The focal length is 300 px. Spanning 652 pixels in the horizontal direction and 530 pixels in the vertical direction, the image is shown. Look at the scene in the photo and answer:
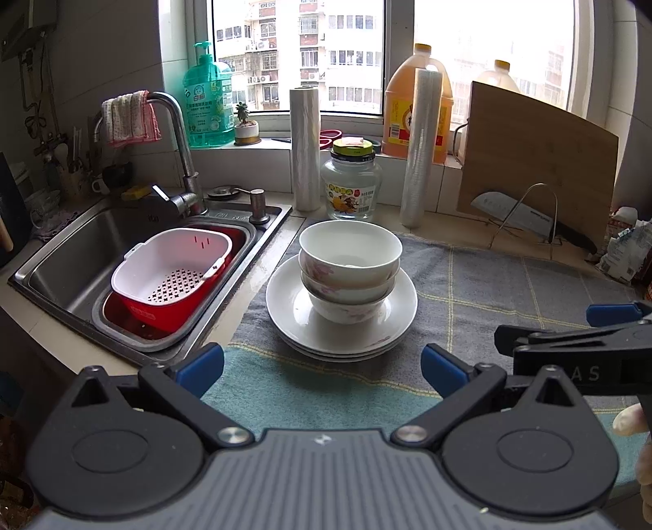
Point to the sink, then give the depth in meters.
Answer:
[77, 261], 0.639 meters

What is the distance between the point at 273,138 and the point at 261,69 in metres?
0.20

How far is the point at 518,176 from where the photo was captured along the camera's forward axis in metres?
0.46

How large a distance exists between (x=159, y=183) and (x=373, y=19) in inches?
28.43

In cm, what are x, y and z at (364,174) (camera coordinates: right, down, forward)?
(7.5, -17.8, 52.1)

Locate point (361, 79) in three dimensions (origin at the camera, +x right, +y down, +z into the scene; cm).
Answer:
(9.3, -47.0, 62.2)

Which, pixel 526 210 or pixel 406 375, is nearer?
pixel 406 375

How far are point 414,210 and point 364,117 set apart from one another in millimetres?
275

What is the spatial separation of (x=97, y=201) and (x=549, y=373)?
1030mm

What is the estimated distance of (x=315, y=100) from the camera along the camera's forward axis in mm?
487

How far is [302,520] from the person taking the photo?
3.5 cm

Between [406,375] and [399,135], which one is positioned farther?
[399,135]

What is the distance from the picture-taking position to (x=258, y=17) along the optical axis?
1.844 ft

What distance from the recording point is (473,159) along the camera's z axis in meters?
0.47

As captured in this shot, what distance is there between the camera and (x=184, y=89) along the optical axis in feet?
2.00

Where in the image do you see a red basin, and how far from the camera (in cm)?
(138,312), 42.5 cm

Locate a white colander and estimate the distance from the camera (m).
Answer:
[171, 265], 0.569 m

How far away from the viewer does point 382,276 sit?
0.29 metres

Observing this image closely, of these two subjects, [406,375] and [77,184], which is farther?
[77,184]

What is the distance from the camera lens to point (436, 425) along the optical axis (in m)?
0.06
